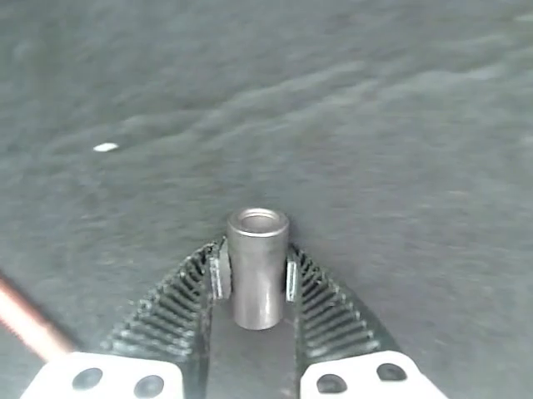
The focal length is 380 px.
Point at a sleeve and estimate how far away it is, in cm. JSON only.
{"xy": [257, 266], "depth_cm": 11.2}
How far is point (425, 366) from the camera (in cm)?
15.0
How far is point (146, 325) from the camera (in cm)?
9.1
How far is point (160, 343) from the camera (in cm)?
8.6
